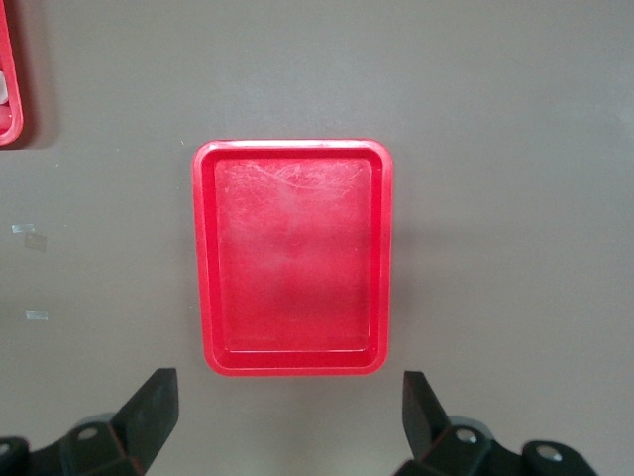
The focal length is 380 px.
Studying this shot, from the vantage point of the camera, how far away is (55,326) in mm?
573

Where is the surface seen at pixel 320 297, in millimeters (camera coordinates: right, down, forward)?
(1, 86, 564)

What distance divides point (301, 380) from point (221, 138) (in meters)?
0.38

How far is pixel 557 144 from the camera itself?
0.53 meters

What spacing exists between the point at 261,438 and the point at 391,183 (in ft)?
1.46

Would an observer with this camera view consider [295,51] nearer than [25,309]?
Yes

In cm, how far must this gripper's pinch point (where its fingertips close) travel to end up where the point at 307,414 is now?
48.5

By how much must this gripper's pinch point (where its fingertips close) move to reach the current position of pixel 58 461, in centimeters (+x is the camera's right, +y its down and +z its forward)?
(-5.6, -0.3, -6.6)

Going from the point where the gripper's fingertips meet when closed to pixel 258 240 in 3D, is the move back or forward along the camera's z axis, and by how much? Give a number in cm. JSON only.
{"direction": "forward", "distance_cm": 38.4}

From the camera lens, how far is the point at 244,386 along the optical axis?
1.936 ft

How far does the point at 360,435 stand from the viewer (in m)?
0.61

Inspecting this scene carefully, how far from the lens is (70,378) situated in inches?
23.12

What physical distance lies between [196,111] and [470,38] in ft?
1.24

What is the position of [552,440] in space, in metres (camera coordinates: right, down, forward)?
(0.372, 0.322, 0.607)

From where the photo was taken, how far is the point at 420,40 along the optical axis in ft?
1.65

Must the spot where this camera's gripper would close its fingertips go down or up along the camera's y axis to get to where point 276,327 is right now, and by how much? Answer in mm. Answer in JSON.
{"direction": "down", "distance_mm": 72}

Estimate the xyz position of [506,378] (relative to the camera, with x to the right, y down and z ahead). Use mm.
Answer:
(289, 214, 588)

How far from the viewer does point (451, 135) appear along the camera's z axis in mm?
524

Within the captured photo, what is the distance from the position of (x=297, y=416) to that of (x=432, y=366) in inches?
8.80

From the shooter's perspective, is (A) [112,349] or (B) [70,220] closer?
(B) [70,220]

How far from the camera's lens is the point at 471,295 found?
0.56m

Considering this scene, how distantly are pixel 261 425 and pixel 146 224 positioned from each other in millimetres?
356

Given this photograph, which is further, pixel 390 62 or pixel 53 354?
pixel 53 354

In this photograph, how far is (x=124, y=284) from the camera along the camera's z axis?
0.56 m

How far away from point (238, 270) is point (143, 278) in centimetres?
14.1
